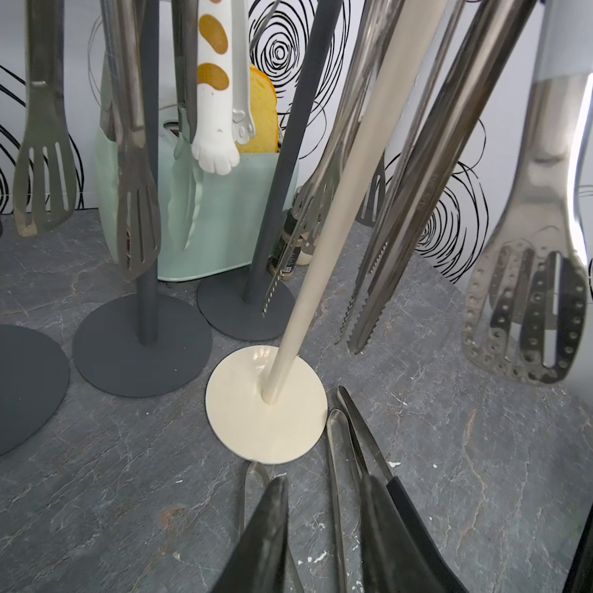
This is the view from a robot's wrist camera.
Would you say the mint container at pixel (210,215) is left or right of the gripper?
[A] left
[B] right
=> A
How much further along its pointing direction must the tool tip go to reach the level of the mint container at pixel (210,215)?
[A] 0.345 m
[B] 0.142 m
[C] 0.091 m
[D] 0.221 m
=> A
